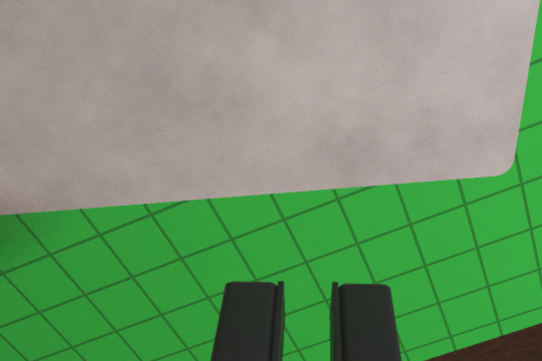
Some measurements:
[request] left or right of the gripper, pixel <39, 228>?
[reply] Left
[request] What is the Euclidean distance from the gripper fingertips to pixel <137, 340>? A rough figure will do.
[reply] Approx. 267 millimeters
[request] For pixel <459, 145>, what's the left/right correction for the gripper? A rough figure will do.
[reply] Right 88 millimeters
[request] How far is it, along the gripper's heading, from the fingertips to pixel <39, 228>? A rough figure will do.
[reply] Approx. 127 millimeters
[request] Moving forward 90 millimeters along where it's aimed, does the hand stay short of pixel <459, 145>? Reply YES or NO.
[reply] YES
